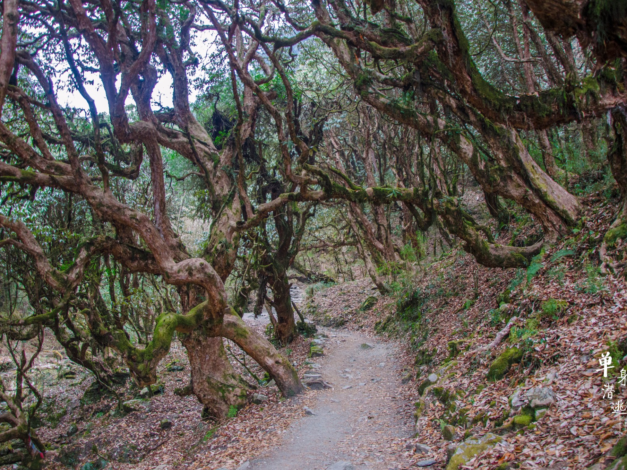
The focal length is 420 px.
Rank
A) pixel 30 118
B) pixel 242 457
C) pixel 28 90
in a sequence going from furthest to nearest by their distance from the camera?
pixel 28 90, pixel 30 118, pixel 242 457

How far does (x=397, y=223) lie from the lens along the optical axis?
21.9 meters

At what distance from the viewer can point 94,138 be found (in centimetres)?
697

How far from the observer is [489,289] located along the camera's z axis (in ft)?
28.5

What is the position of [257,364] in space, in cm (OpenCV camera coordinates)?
(-158, 368, 1189)

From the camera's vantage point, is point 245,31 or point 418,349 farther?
point 418,349

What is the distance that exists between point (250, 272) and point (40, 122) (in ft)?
20.4

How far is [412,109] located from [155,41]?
16.3ft

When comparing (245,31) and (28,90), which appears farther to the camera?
(28,90)

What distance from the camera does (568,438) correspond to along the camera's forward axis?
11.2 feet

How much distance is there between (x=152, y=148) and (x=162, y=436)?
5.58m

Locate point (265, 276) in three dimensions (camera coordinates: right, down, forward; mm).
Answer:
(-1428, 1217, 12409)

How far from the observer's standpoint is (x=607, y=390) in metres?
3.65

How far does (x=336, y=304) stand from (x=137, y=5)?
42.8 ft

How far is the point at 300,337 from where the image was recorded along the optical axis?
1340cm

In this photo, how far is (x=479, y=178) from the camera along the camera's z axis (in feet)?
27.1

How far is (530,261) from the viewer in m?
7.93

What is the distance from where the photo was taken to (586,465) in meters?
2.99

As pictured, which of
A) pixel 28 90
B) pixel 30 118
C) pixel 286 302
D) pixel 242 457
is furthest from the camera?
pixel 286 302

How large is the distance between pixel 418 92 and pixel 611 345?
19.3ft

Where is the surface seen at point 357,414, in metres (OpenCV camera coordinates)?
(0.72, 2.93, 6.83)

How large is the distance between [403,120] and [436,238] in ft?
34.0

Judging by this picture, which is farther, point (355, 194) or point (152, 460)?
point (355, 194)
